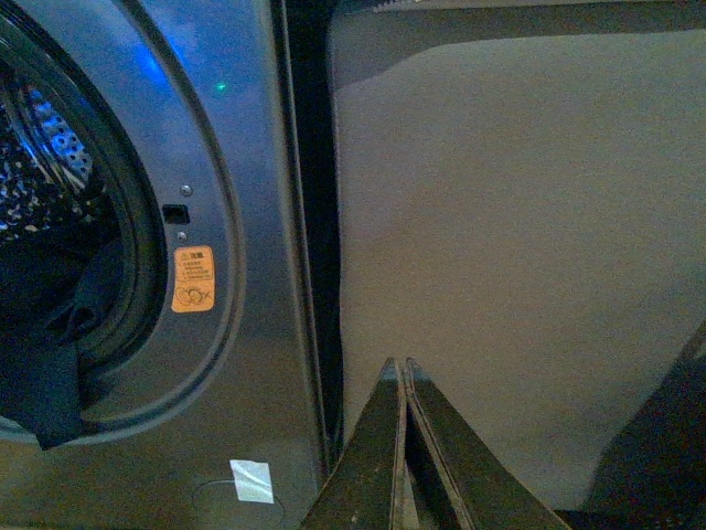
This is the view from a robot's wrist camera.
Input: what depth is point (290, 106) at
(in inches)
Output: 11.1 in
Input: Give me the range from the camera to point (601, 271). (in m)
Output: 0.332 m
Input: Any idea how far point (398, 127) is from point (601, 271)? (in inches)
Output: 7.5 in
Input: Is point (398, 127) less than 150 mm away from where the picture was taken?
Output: No
